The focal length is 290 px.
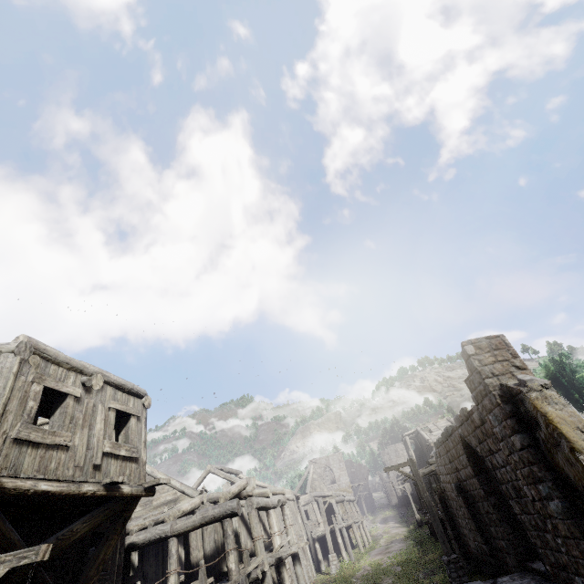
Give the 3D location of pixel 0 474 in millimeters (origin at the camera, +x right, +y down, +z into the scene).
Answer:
(-5207, 3267, 5215)

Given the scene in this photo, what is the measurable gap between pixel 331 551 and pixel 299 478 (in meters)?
37.2

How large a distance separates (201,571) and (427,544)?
823 inches

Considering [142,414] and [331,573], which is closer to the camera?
[142,414]

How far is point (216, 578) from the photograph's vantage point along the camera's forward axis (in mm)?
12078

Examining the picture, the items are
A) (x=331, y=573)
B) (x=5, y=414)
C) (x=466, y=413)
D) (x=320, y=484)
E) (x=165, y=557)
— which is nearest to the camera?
(x=5, y=414)

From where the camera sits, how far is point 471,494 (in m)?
13.1

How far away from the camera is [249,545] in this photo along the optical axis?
15.8m

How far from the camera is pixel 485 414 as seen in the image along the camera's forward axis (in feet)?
29.1

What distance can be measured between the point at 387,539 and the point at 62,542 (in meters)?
39.3

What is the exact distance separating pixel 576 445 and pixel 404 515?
5421 cm

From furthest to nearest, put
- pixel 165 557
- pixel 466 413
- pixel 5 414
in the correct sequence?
pixel 165 557, pixel 466 413, pixel 5 414

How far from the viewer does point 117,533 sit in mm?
8117

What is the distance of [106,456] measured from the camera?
792 centimetres

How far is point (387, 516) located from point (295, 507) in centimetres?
4012

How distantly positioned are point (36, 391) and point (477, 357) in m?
11.7

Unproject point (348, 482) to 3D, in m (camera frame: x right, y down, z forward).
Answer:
(9.18, 31.11, 47.75)

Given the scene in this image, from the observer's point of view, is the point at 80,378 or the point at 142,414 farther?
the point at 142,414

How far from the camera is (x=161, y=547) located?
1347cm

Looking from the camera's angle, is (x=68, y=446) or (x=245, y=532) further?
(x=245, y=532)

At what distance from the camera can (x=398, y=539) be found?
31.6 meters

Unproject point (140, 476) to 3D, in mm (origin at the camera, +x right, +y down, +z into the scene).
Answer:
(-4561, 5547, 8766)

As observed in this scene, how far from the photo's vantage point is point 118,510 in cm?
798
